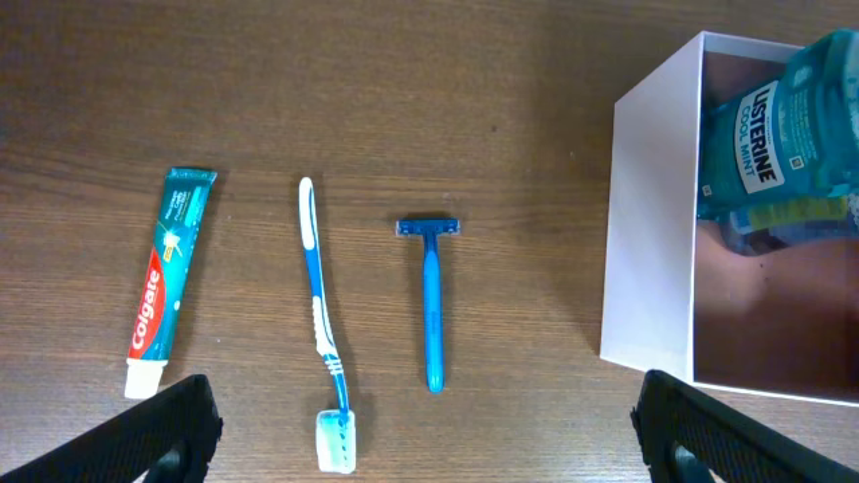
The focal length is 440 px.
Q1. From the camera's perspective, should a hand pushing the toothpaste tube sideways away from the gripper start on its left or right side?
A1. Right

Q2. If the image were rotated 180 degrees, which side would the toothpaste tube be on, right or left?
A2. Right

